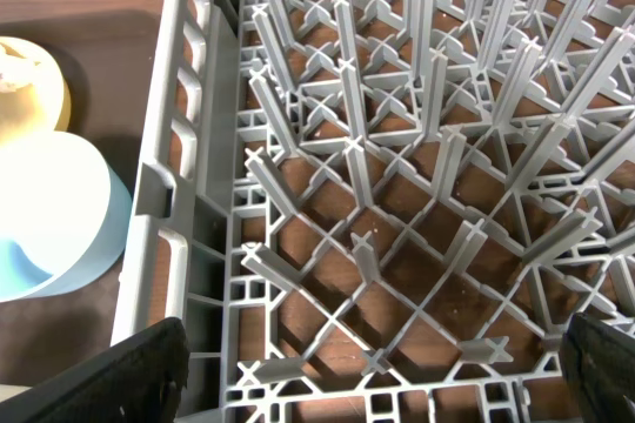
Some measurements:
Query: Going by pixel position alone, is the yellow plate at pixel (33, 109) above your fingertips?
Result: Yes.
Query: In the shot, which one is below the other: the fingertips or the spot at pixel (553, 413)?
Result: The spot at pixel (553, 413).
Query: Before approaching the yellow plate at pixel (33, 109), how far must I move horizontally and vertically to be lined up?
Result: 294 mm left; 14 mm up.
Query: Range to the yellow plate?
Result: About 330 mm.
